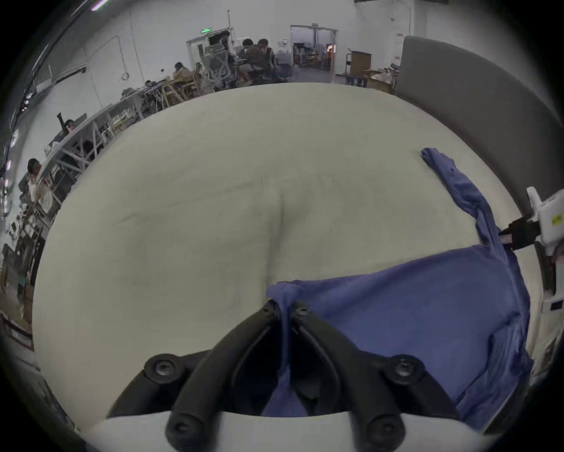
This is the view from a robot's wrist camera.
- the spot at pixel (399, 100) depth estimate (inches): 26
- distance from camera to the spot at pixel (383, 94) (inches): 27
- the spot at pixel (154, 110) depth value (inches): 109
